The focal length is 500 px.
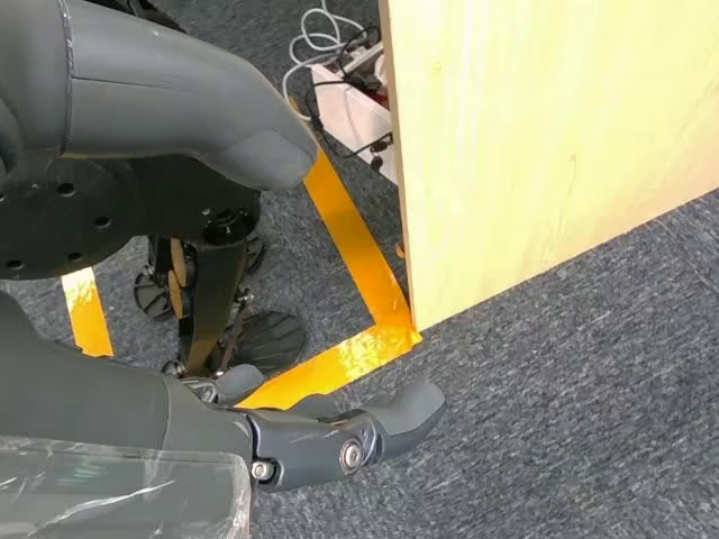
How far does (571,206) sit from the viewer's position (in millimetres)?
644

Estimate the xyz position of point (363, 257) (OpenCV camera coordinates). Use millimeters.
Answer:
(5, -21, 879)

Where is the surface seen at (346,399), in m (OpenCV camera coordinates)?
(-0.021, 0.199, 0.773)

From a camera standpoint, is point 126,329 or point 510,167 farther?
point 126,329

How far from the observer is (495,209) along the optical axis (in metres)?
0.563

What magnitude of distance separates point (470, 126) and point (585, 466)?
20.69 inches

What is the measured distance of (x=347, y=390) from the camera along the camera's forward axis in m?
0.780

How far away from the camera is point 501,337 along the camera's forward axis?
0.793 m

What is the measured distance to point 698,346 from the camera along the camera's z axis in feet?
2.482

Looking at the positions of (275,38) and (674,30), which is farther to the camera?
(275,38)

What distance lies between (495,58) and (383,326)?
51.9cm

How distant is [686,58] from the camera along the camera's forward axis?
0.476 metres

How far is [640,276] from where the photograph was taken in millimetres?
810

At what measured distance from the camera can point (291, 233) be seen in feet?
3.010

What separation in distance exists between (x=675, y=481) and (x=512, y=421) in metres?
0.207

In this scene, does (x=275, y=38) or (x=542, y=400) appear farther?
(x=275, y=38)

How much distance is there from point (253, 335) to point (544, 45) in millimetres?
595

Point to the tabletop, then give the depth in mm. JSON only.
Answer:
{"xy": [557, 135], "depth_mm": 487}
